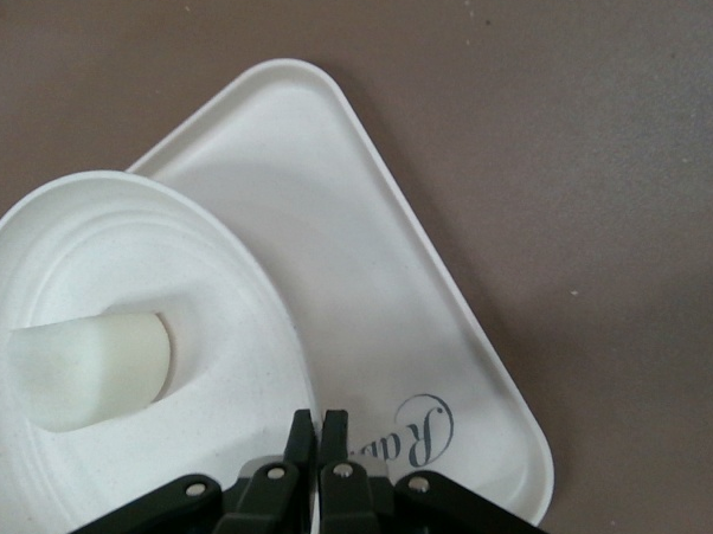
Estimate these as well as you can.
depth at the tray at (360,278):
0.196 m.
pixel of the plate:
(89,243)
